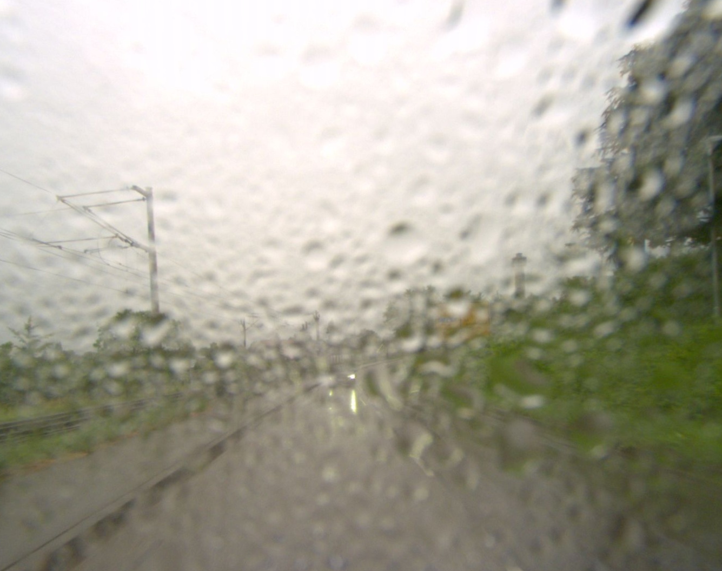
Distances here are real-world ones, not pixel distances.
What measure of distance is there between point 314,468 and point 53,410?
19809 mm

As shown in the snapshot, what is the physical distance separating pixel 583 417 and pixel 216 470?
7156 mm

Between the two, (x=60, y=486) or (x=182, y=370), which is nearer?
(x=60, y=486)

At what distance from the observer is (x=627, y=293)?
22993mm

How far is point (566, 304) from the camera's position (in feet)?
94.9

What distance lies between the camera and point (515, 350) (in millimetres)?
19780

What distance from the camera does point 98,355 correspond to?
207 feet

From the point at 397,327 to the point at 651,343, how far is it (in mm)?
46124

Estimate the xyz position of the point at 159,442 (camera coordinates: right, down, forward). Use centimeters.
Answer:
(-401, 309, 918)

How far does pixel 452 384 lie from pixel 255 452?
618 inches

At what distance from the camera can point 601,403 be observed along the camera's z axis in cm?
1024

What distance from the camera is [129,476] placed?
6.29 meters

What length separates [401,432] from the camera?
11.1 m

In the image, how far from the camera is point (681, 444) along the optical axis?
7.44 meters

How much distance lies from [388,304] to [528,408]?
48410 millimetres

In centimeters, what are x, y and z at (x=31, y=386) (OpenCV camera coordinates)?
(-2432, 736, 3415)

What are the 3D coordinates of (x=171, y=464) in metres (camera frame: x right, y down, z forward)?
(-2.97, 2.77, 7.15)

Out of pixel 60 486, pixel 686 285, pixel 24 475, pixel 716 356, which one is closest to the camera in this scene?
pixel 60 486

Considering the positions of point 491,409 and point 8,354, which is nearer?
point 491,409

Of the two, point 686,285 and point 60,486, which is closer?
point 60,486

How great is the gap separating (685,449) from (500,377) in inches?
414

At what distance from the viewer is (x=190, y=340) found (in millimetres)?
70444

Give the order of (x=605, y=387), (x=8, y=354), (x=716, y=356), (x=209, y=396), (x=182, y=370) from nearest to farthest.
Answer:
(x=716, y=356), (x=605, y=387), (x=209, y=396), (x=8, y=354), (x=182, y=370)
